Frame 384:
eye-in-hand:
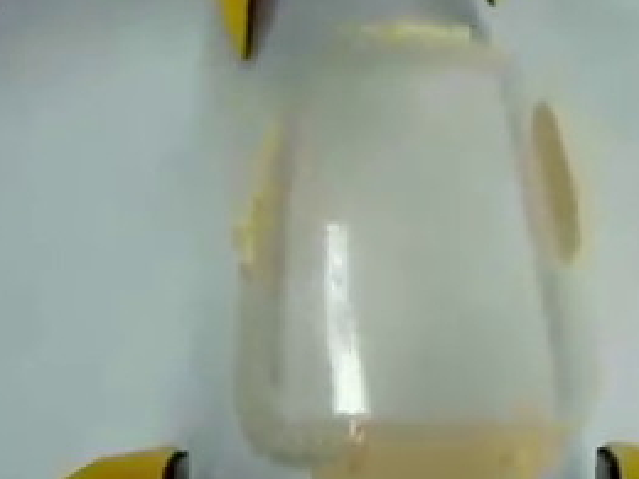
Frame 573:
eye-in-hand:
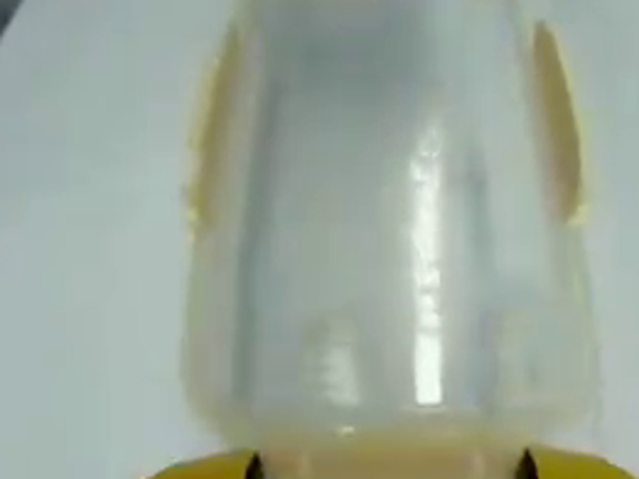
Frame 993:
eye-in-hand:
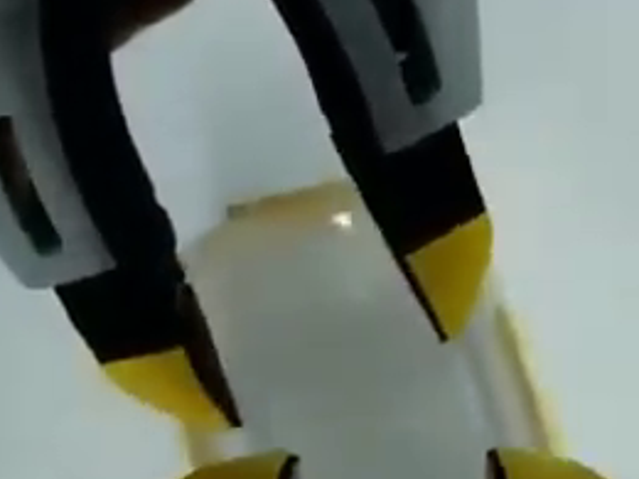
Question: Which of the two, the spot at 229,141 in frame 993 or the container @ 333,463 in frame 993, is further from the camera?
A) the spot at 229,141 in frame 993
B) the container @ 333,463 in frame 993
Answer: A

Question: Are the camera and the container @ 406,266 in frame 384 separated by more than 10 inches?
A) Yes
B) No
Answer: B

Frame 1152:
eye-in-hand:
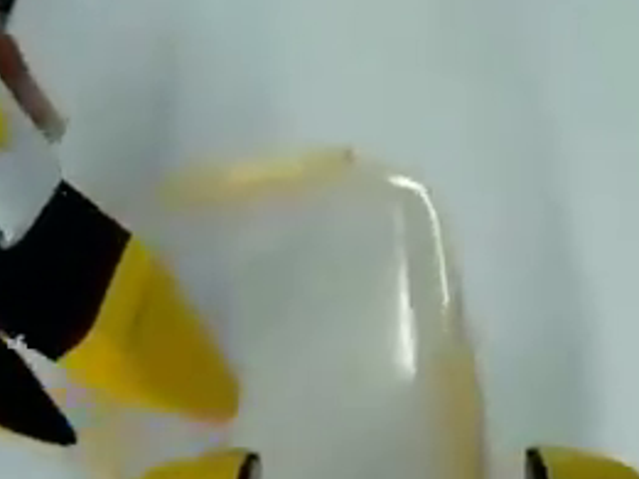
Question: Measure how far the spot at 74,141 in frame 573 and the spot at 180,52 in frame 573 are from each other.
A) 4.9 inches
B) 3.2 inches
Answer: B

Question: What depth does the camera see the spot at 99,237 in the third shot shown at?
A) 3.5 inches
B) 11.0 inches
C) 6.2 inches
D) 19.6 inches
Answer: A

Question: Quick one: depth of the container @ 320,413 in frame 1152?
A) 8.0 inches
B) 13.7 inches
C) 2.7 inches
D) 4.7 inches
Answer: A

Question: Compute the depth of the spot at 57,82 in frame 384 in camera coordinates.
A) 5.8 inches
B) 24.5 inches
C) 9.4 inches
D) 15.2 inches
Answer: C

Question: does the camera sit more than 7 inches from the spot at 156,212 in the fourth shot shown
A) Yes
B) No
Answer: A

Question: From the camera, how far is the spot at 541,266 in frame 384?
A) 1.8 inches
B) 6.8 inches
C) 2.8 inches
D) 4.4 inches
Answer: B

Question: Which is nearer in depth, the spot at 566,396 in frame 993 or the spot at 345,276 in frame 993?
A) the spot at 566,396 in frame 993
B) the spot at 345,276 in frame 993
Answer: A

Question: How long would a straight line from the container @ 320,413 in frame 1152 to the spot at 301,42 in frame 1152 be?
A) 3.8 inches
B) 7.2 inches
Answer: B

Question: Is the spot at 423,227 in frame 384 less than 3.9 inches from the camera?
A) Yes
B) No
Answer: B

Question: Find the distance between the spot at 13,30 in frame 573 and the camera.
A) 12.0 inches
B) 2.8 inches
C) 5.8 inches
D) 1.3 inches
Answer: A

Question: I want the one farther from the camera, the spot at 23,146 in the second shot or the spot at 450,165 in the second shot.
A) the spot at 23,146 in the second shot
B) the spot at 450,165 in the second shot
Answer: A

